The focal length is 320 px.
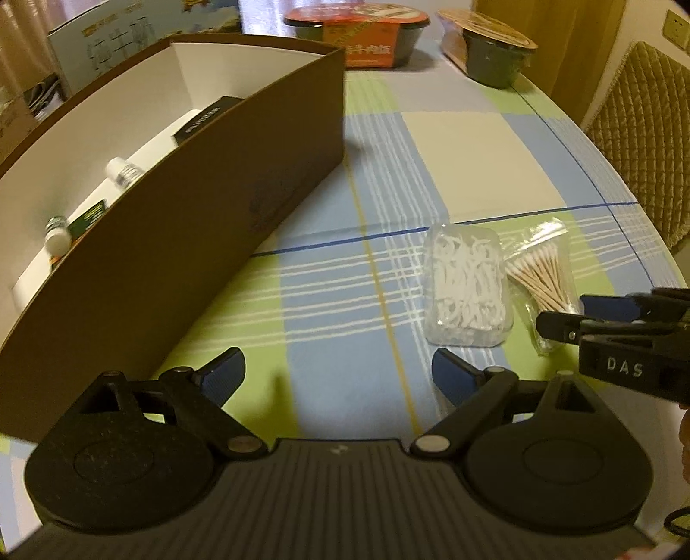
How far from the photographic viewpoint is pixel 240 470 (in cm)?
5.1

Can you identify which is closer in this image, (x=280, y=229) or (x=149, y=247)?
(x=149, y=247)

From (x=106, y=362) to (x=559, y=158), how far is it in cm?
48.5

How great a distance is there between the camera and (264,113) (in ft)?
0.556

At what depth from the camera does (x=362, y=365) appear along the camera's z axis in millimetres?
198

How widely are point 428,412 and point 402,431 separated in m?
0.021

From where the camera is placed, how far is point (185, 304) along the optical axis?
19.5 centimetres

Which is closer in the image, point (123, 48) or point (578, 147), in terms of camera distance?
point (123, 48)

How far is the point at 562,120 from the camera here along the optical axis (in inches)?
14.40

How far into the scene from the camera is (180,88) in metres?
0.322

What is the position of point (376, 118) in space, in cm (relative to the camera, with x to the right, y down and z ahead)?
(4.1, -17.8, 33.7)

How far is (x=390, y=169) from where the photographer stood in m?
0.290

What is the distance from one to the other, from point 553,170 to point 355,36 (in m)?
0.309

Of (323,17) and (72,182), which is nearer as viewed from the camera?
(72,182)

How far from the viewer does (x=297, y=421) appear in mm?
180

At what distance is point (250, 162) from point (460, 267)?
153mm

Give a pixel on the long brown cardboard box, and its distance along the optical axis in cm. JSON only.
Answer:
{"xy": [180, 241], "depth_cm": 16.5}

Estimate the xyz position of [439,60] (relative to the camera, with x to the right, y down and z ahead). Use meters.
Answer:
(0.170, -0.369, 0.445)
